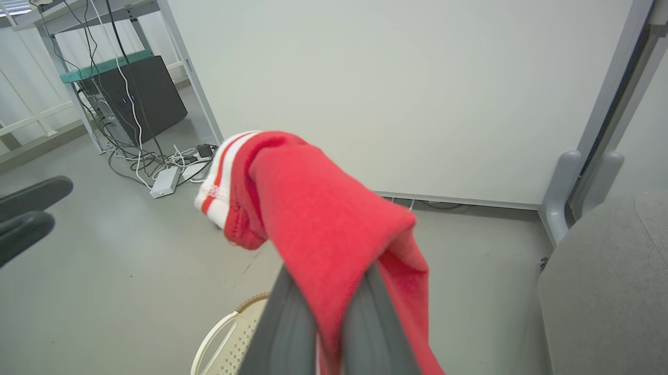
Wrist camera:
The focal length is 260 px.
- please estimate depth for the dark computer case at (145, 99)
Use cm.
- 171.1 centimeters
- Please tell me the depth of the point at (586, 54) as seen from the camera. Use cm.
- 43.3 centimeters
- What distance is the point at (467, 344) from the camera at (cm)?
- 49.2 centimeters
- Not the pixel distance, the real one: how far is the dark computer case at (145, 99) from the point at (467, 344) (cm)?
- 217.0 centimeters
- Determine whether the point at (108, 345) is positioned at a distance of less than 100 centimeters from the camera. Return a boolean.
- True
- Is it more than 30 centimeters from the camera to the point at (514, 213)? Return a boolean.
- True
